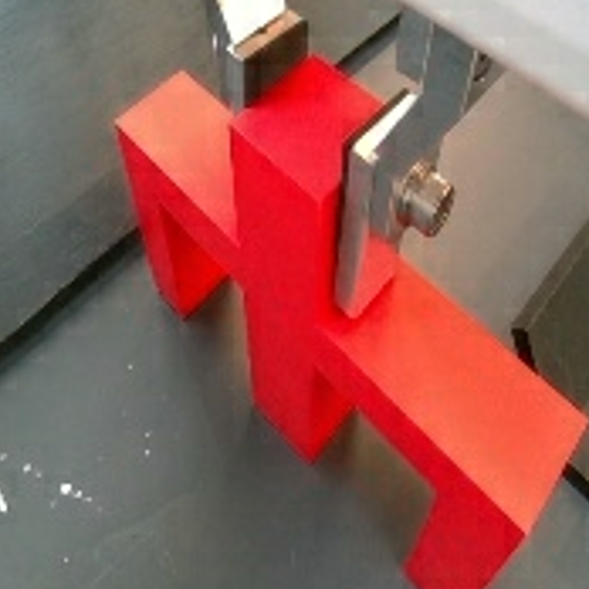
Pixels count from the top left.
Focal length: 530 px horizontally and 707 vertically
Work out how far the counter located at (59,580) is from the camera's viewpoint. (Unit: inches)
I'd say 6.8 in.
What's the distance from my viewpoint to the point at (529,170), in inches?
It's 10.7 in away.
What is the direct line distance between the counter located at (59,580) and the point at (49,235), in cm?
Looks like 10.6 cm.
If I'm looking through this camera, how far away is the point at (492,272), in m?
0.239 m from the camera.
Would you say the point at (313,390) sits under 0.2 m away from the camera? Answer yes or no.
Yes
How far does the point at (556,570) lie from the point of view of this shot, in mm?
177 mm from the camera.
